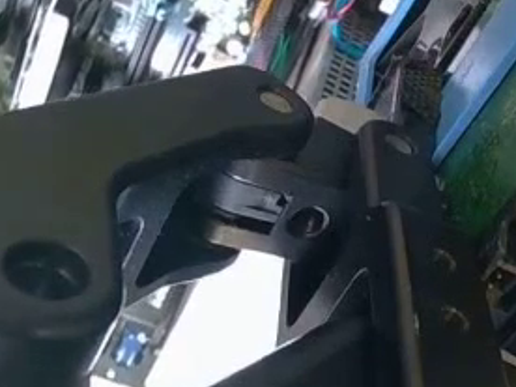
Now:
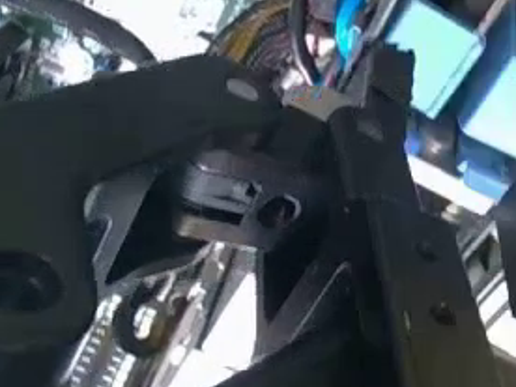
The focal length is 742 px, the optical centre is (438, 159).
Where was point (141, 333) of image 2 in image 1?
hidden
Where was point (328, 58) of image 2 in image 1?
out of view
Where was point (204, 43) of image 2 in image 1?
out of view
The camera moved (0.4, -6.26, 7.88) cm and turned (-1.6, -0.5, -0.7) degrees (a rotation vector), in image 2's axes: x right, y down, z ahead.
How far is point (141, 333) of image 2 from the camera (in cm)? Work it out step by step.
Match in image 1: hidden, so can't triangulate
Depth ≈ 38.2 cm
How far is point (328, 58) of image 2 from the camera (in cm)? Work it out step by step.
Match in image 1: out of view, so can't triangulate
Depth ≈ 25.4 cm
